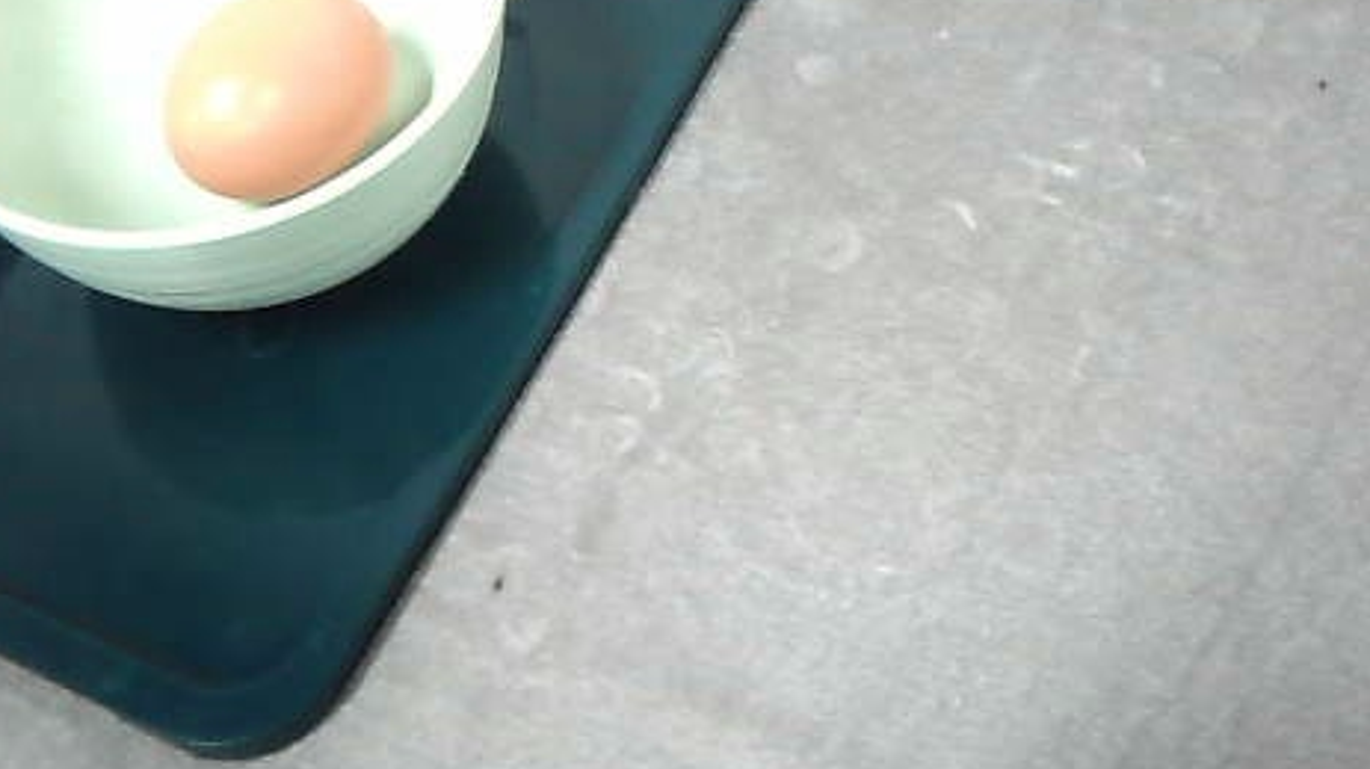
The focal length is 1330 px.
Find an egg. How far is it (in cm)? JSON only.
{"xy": [276, 96], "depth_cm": 29.7}
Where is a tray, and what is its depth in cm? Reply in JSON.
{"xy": [173, 510], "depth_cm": 29.9}
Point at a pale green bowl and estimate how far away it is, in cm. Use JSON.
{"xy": [48, 16], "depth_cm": 31.2}
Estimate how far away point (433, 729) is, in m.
0.28
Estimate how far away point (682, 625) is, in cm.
28.4
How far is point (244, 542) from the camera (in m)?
0.29
